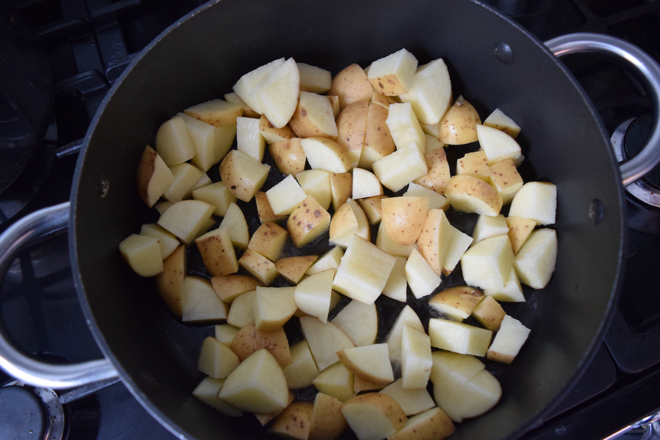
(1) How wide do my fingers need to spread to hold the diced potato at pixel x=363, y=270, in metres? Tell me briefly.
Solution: In reality, the diced potato at pixel x=363, y=270 is 0.032 m wide.
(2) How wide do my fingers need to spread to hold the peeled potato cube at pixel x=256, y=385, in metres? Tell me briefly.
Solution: In reality, the peeled potato cube at pixel x=256, y=385 is 0.035 m wide.
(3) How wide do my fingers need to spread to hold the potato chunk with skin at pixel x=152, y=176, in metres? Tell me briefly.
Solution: In reality, the potato chunk with skin at pixel x=152, y=176 is 0.021 m wide.
